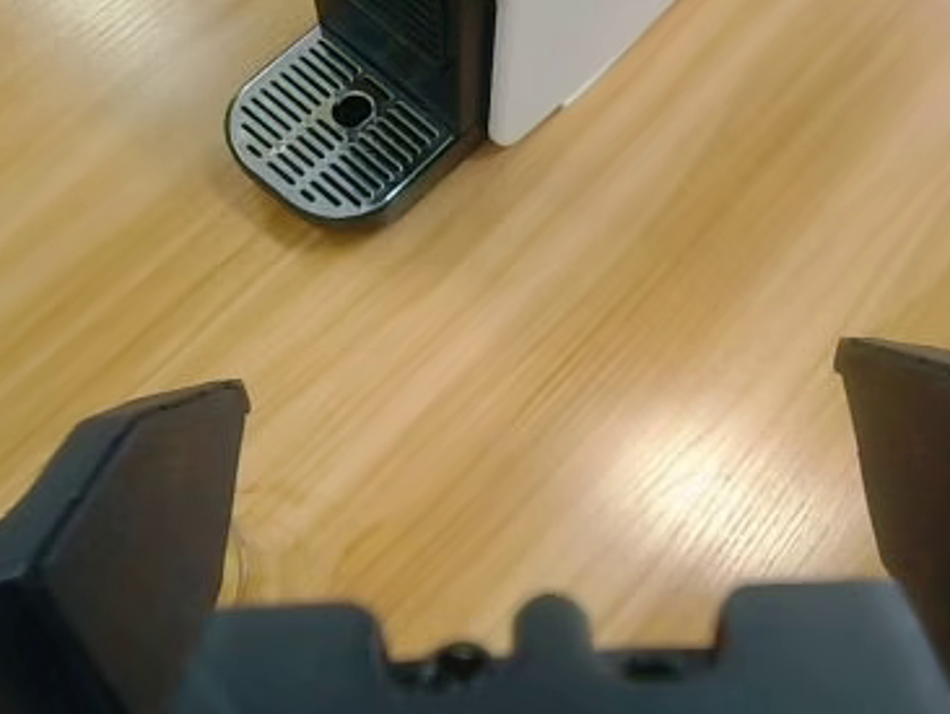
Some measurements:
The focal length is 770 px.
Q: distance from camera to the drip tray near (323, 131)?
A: Approximately 334 mm.
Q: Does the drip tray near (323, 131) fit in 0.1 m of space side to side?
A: Yes.
